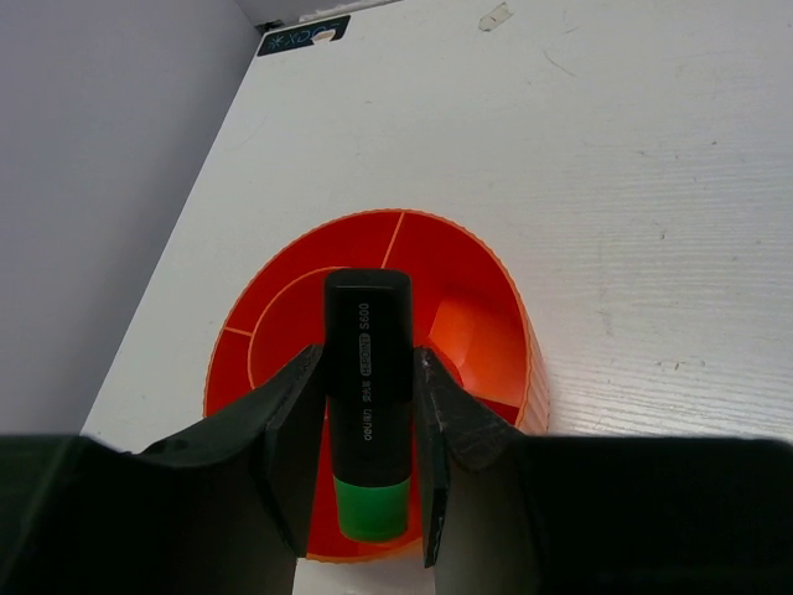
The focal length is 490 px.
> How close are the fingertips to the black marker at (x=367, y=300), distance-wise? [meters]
0.026 m
